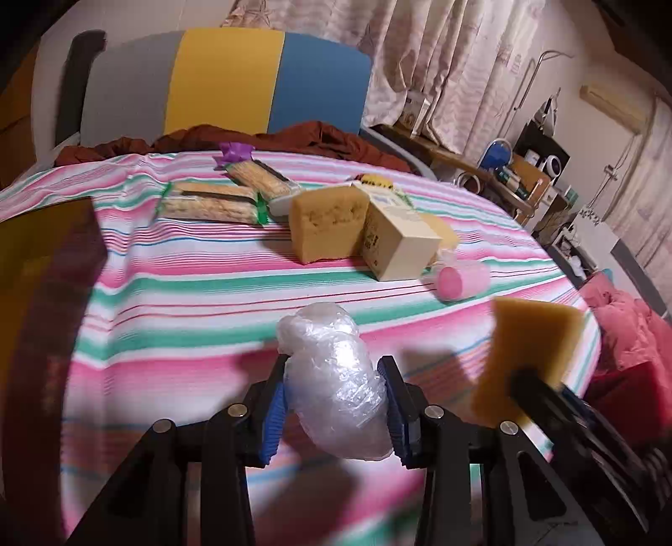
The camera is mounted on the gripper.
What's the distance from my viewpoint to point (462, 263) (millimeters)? It's roughly 237 millimeters from the lens.
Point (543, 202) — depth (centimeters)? Somewhere near 153.5 centimeters.
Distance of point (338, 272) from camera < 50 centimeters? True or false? True.
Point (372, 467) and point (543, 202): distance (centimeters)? I'd say 241.5 centimeters.
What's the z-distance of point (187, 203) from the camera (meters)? About 0.199 meters from the camera.
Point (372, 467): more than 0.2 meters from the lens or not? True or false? False.
